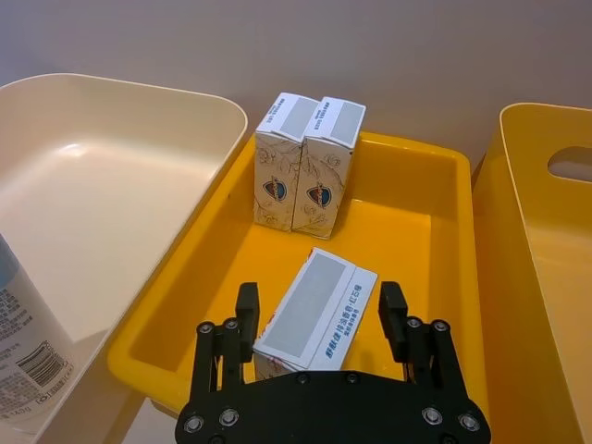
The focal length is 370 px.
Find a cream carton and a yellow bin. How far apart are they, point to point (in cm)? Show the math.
Cream carton: at (280, 129), depth ≈ 25.5 cm
Yellow bin: at (403, 227), depth ≈ 33.4 cm
Difference across the image ≈ 12.9 cm
Depth difference = 33.4 − 25.5 = 7.9 cm
Distance = √(difference across the image² + depth difference²) = √(12.9² + 7.9²) = 15.1 cm
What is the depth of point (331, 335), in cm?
15.1
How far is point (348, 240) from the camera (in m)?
0.32
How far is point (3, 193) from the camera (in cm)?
34.5
